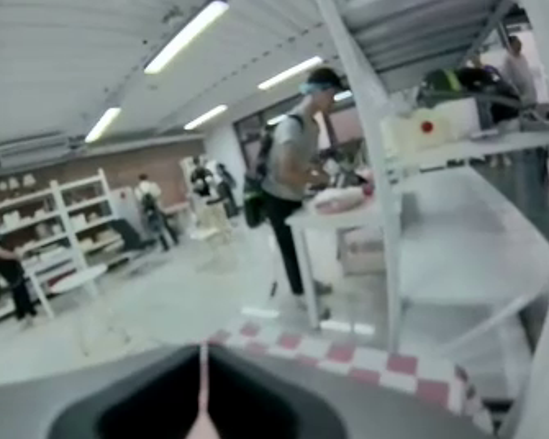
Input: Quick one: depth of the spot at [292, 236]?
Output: ~173cm
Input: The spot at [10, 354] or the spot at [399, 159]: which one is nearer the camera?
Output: the spot at [399, 159]
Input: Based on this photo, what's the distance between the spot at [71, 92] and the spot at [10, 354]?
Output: ~347cm
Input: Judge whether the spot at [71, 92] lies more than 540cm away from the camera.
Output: no
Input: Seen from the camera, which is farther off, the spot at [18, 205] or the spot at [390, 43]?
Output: the spot at [18, 205]
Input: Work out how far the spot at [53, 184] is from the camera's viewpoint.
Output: ~314cm
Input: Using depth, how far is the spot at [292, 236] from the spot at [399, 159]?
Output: ~116cm
